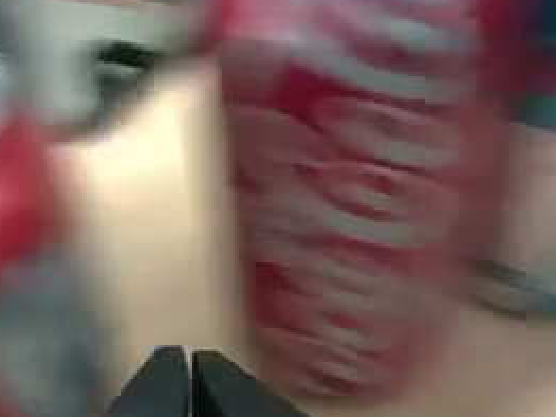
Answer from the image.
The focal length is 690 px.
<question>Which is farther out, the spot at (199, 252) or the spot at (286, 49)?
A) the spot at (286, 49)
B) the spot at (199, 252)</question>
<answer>B)</answer>
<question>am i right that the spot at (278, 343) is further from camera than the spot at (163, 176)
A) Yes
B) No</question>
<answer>B)</answer>
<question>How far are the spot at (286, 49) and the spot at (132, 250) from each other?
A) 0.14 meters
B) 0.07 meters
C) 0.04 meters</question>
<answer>A)</answer>
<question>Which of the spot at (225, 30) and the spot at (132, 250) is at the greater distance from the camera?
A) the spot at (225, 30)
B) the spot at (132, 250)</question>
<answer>B)</answer>
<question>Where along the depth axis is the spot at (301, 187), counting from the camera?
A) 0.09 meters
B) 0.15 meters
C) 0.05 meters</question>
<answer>B)</answer>
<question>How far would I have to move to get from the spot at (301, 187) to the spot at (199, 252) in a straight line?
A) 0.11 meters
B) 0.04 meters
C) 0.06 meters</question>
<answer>A)</answer>
